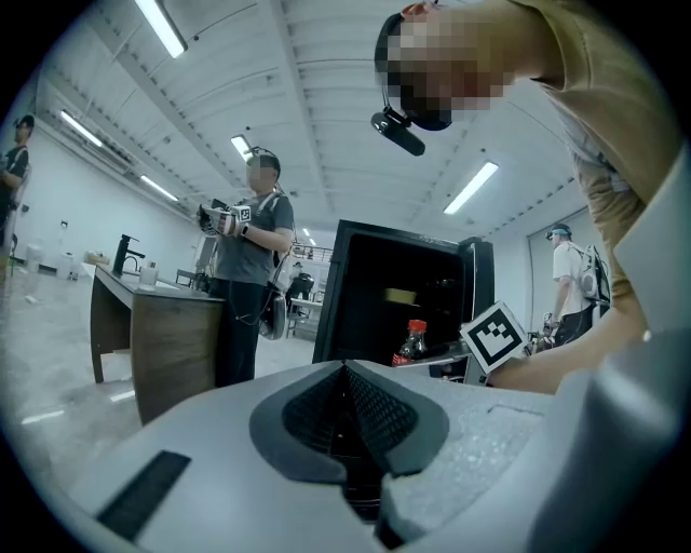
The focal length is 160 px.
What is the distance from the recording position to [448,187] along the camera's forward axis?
2.185 m

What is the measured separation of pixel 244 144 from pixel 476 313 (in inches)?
110.81

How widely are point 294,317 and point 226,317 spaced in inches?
114.01

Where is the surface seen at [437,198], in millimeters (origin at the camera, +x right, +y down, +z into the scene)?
(1661, -1388, 2496)

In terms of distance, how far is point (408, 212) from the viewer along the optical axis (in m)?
3.202

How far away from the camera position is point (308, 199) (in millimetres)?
3355

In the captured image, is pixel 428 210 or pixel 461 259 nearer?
pixel 461 259

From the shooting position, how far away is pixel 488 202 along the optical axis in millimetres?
2204

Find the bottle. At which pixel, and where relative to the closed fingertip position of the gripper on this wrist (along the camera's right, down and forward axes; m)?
(410, 344), offset (0.105, 0.062, 0.142)

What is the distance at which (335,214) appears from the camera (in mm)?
3840

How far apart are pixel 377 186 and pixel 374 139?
938 millimetres

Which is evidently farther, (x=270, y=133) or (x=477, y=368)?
(x=270, y=133)

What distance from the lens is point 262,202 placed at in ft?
2.698

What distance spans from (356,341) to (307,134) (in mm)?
2286

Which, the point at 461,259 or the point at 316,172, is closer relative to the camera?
the point at 461,259

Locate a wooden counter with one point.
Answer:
[162,335]

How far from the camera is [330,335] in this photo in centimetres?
34.9

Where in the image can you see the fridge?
[378,281]

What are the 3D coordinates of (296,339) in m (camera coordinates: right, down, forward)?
(-0.958, 1.275, 3.060)

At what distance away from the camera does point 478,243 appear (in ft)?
1.168
